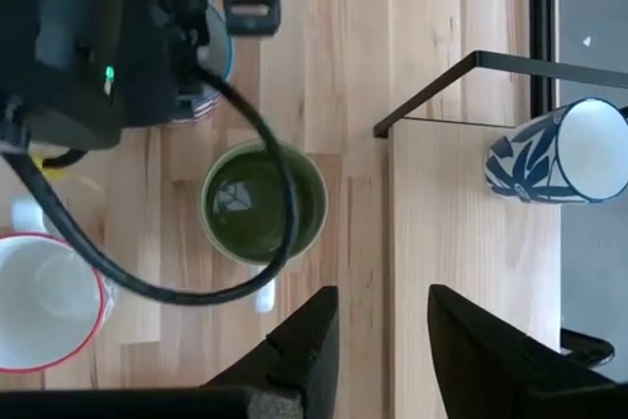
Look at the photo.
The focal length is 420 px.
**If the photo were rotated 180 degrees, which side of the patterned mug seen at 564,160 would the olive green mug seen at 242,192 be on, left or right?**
right

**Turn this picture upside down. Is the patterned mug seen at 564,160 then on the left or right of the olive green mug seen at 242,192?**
left

